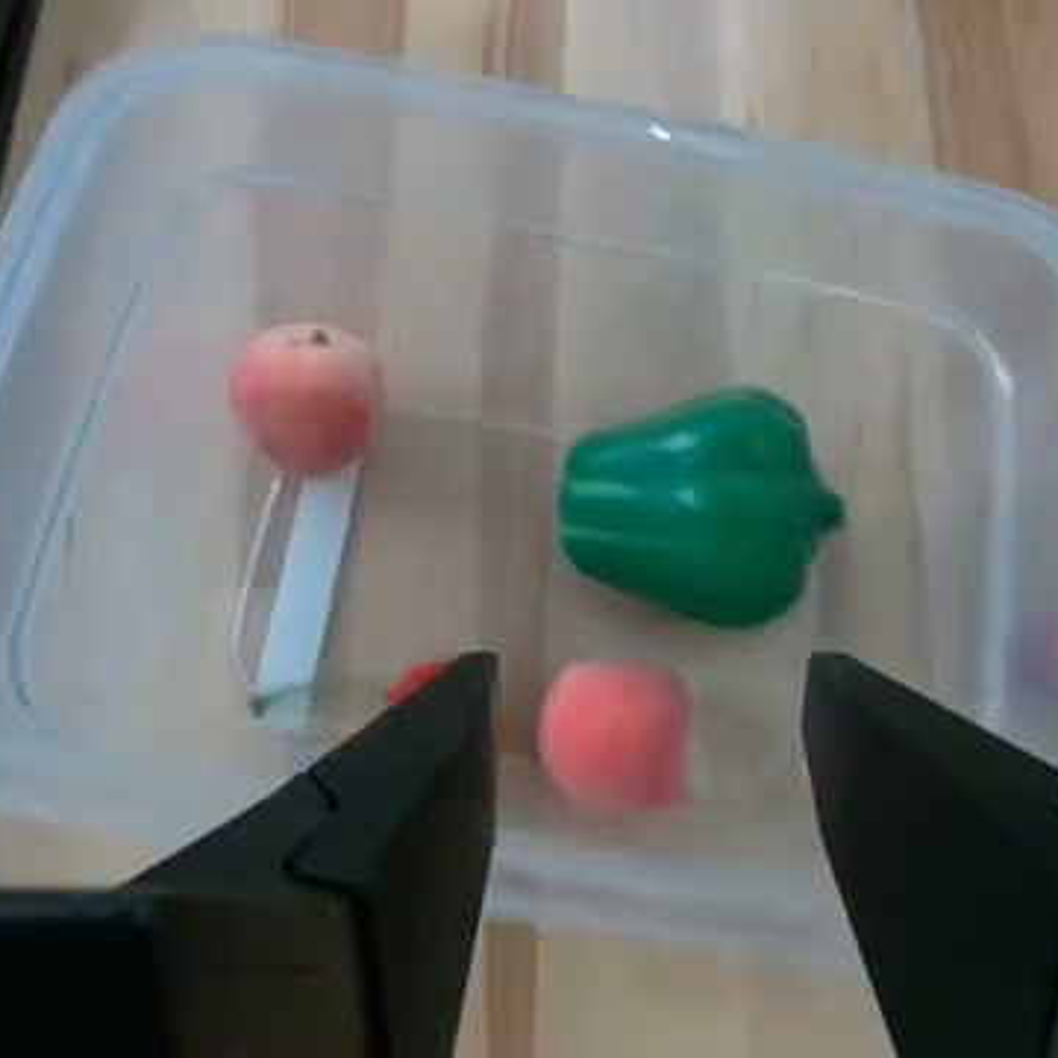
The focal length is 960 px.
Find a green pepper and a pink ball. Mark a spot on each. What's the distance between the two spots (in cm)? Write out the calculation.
Green pepper: pixel (700, 506), depth ≈ 18.3 cm
Pink ball: pixel (612, 736), depth ≈ 18.2 cm
Gap across the image ≈ 4.7 cm
Depth gap = 18.3 − 18.2 = 0.1 cm
Total distance = √(gap across the image² + depth gap²) = √(4.7² + 0.1²) = 4.7 cm
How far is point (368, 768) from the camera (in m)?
0.075
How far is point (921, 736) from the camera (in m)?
0.082
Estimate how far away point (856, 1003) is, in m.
0.198
